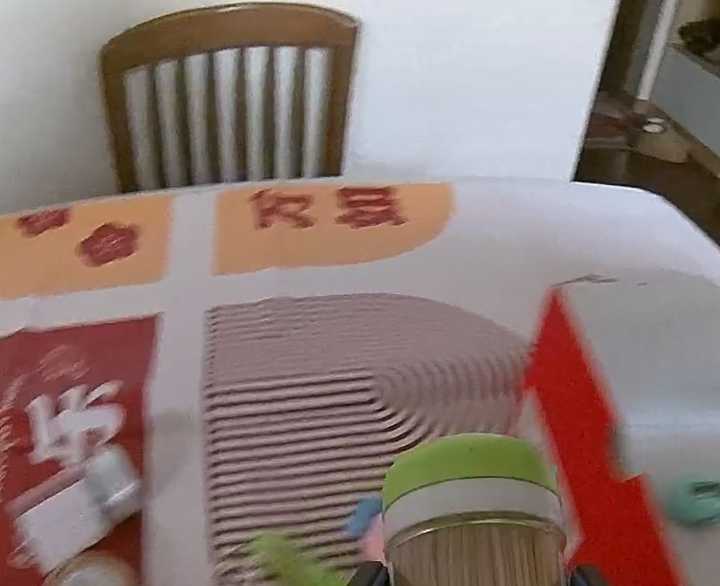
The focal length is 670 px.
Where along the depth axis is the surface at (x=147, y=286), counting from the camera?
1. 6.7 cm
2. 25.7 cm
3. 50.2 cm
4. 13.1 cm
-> 3. 50.2 cm
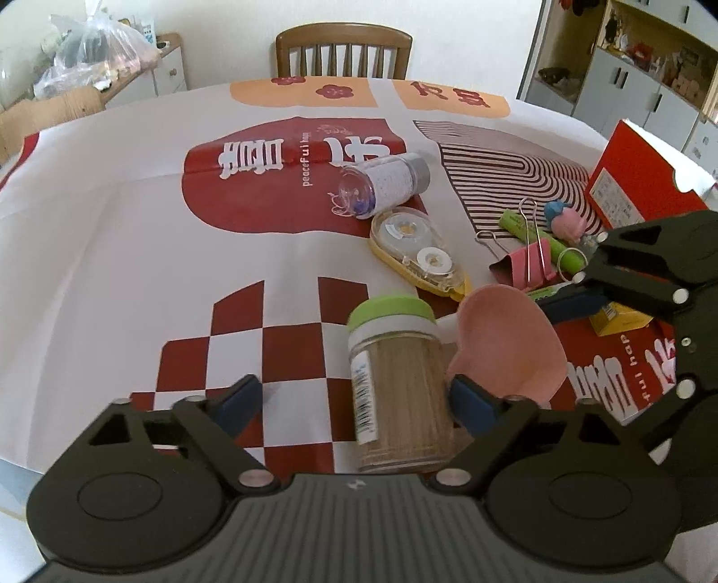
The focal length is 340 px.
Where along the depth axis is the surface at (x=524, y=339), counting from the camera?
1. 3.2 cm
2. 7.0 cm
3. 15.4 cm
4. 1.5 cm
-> 3. 15.4 cm
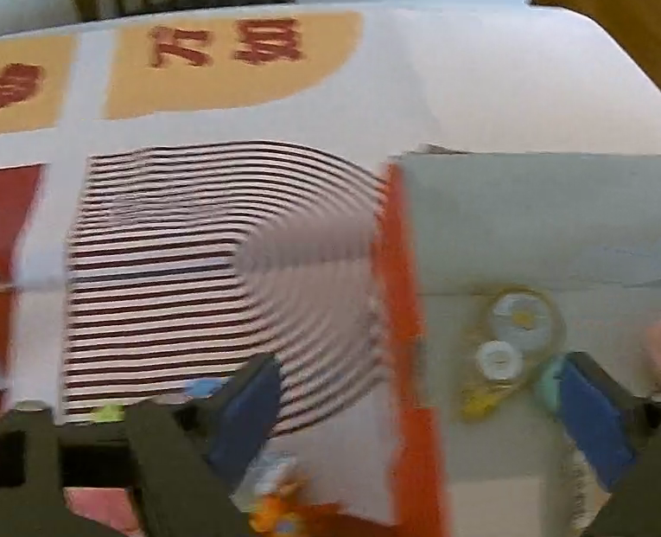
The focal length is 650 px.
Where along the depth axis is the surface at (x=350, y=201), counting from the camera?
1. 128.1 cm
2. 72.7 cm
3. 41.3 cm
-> 3. 41.3 cm
